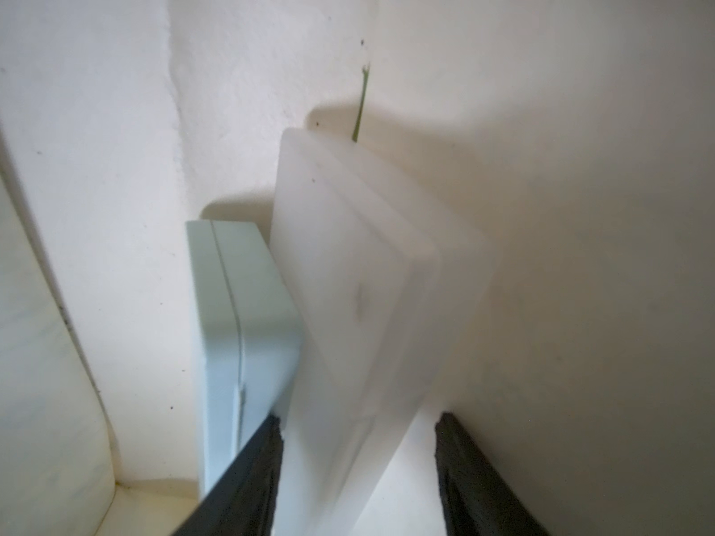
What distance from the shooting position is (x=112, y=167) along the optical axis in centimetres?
12.5

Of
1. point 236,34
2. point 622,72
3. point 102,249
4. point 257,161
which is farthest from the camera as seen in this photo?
point 102,249

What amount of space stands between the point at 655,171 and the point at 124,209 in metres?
0.18

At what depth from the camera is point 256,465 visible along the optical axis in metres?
0.07

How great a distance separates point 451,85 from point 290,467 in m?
0.14

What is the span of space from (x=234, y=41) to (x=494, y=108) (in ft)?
0.29

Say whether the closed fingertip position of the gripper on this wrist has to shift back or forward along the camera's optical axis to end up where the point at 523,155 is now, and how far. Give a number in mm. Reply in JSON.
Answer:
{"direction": "back", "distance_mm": 27}

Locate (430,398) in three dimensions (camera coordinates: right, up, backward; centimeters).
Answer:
(2.4, -4.0, -10.1)

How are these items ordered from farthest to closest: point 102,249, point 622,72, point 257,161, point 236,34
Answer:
point 102,249 → point 257,161 → point 236,34 → point 622,72

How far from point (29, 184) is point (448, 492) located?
0.631 feet

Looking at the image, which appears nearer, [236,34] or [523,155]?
[523,155]

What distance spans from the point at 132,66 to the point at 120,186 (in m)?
0.05

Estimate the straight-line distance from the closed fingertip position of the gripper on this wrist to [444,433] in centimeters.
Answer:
2.5

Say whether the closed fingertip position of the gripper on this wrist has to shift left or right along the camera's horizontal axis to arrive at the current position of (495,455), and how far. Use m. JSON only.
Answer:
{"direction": "right", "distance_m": 0.037}

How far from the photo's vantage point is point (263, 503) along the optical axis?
0.08m

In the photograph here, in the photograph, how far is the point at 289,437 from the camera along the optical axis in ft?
0.40

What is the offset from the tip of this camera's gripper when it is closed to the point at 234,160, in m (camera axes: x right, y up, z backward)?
(-0.052, 0.090, -0.027)

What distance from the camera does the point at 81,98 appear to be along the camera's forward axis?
11.1 centimetres

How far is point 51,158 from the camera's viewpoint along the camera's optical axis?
12.2cm

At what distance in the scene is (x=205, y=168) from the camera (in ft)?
0.41

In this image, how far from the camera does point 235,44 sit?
0.335 feet

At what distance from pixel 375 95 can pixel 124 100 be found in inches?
3.67

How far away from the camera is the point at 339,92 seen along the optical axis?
0.11 m

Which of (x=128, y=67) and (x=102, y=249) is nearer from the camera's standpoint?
(x=128, y=67)

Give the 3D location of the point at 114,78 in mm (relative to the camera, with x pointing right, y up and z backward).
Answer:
(-87, 64, -108)

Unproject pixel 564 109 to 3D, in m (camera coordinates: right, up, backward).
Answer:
(0.043, 0.031, -0.061)
